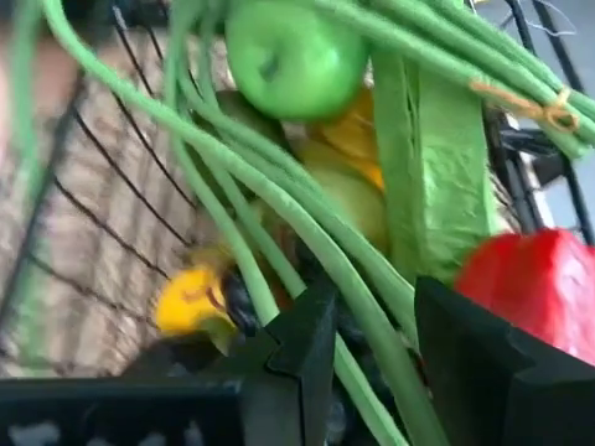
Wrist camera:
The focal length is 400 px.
Query: Switching this landscape shot to portrait by rotating it 90 degrees to the right, is the green apple near x=298, y=56 above or below the red pepper near x=546, y=280?
Result: Above.
Query: Suppose the green apple near x=298, y=56 stays put and the red pepper near x=546, y=280 gets nudged toward it. Seen from the camera, does the red pepper near x=546, y=280 slide right or left?
Result: Left.
